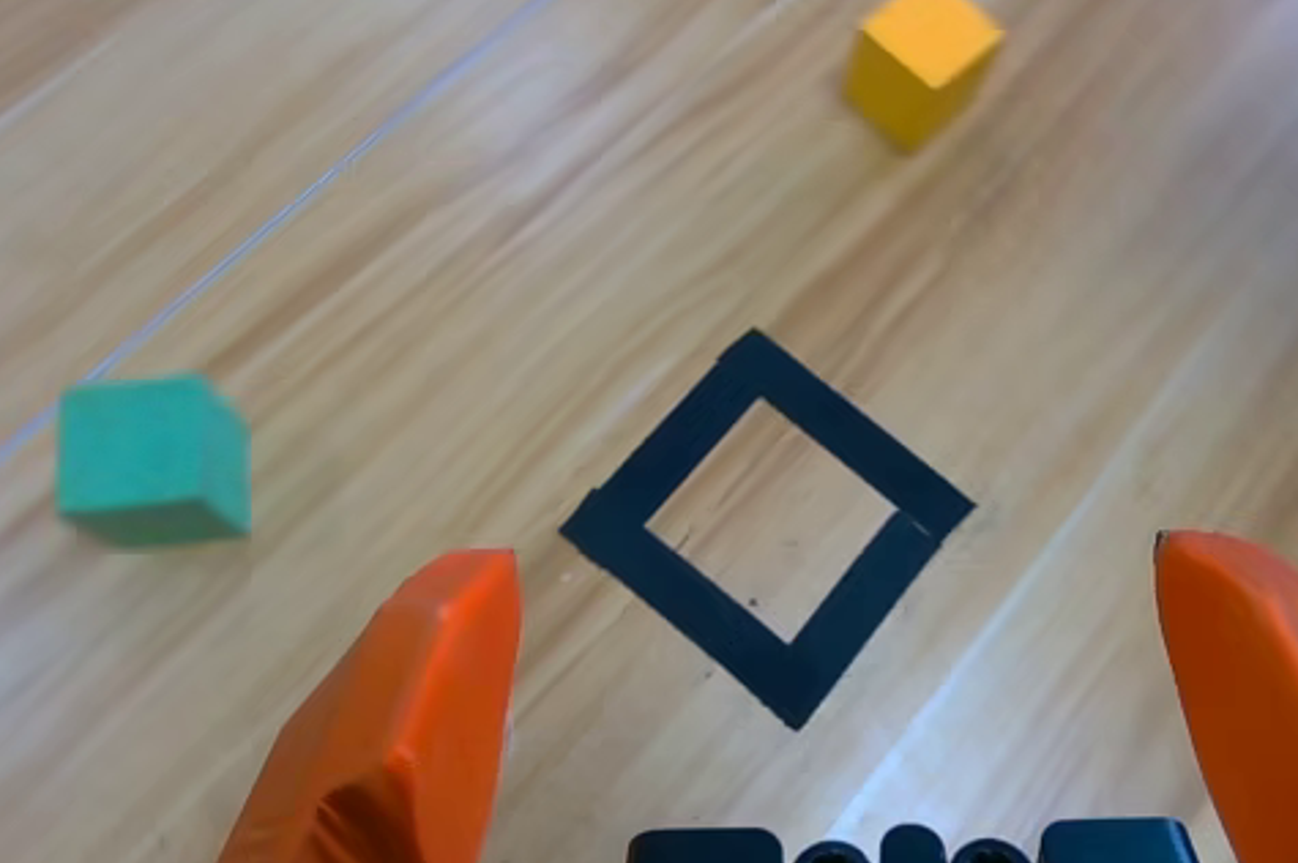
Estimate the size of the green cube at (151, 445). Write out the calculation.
Physical span ~ 5.3 cm
Opposite edges: (148, 379), (156, 546)
Span in pixels = sqrt((156 - 148)**2 + (546 - 379)**2) = 167 px
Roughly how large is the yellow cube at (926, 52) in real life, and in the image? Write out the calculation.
Physical span ~ 5.5 cm
Opposite edges: (864, 115), (974, 5)
Span in pixels = sqrt((974 - 864)**2 + (115 - 5)**2) = 156 px
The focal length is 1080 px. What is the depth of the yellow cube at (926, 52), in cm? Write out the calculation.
Distance from the camera = focal length * physical span / span in pixels = 1080 * 5.5 / 156 = 38.1 cm
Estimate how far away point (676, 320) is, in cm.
38.5
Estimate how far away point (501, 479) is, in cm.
36.1
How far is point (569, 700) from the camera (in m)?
0.341
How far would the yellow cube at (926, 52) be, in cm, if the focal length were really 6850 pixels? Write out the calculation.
Distance from the camera = focal length * physical span / span in pixels = 6850 * 5.5 / 156 = 241.5 cm
